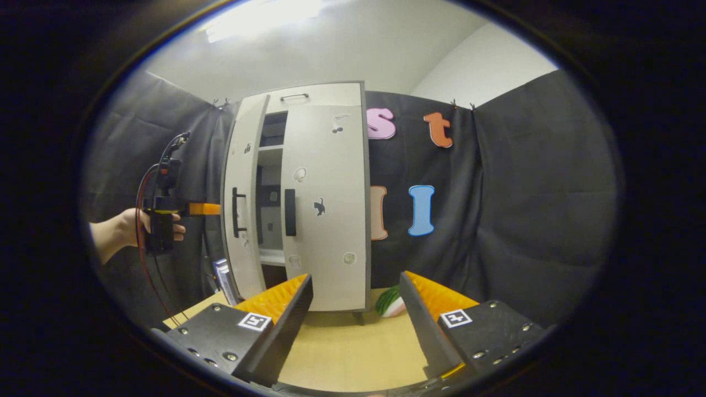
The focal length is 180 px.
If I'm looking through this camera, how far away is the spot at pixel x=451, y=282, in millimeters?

972mm

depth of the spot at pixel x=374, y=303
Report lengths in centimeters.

79.8cm

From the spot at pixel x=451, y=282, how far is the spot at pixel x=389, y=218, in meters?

0.712m

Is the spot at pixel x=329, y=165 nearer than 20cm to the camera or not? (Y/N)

N

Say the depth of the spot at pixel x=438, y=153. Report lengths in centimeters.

92.5cm

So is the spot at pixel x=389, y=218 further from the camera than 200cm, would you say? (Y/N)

N

